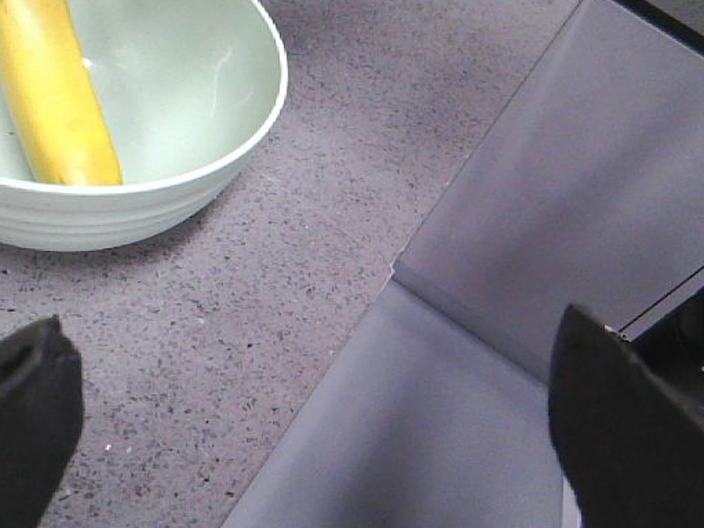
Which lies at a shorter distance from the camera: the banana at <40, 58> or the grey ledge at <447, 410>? The banana
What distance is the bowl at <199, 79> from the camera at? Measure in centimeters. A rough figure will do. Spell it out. Thirty-seven centimetres
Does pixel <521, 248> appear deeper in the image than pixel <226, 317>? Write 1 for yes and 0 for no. 1
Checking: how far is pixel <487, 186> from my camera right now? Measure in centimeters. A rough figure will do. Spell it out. One hundred eleven centimetres
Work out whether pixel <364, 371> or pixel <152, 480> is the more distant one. Pixel <364, 371>
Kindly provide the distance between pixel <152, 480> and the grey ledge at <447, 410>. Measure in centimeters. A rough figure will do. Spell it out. Eighty-four centimetres
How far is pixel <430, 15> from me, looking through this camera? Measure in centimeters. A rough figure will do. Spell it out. Fifty-eight centimetres
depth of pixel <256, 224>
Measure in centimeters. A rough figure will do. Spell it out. Thirty-eight centimetres
